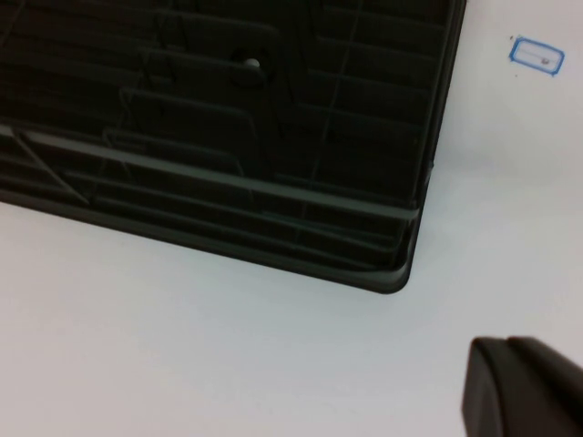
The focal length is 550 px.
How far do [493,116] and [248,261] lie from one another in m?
0.217

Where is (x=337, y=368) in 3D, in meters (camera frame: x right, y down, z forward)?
(0.034, 0.091, 0.348)

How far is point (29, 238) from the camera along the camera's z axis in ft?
1.269

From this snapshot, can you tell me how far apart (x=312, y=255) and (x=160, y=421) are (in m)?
0.140

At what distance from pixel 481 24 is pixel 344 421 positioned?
0.331 m

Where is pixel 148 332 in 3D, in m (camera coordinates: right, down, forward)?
(-0.088, 0.071, 0.360)

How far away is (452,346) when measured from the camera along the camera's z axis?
35.1cm

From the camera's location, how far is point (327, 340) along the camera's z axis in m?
0.354

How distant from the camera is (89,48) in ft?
1.420

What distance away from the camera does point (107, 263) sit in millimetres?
377

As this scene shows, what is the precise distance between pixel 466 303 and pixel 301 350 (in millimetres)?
112

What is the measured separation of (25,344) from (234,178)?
18.8cm

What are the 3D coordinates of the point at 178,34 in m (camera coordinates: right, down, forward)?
(-0.082, -0.149, 0.431)

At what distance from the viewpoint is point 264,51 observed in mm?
419

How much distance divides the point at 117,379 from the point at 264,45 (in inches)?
10.30

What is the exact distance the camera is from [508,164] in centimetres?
40.1

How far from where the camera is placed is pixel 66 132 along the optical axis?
1.318 feet

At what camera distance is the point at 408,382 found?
34.4cm
